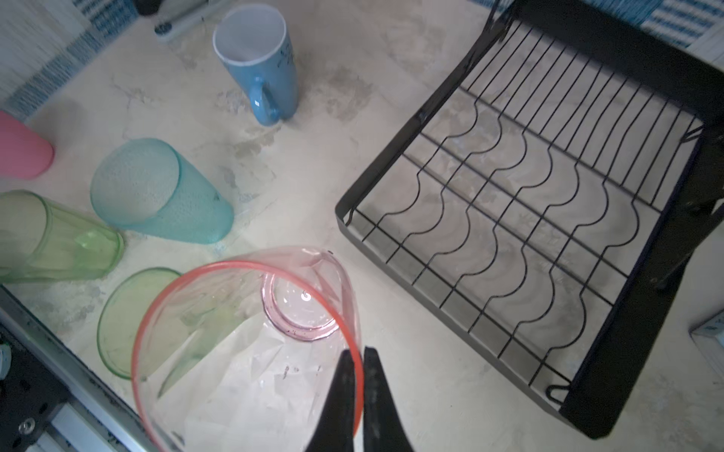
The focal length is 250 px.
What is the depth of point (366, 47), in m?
0.41
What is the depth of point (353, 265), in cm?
31.3
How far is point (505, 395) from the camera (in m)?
0.27
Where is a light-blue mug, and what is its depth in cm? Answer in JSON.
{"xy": [252, 44], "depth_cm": 32.9}
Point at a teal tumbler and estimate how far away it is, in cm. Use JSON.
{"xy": [152, 195], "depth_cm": 22.4}
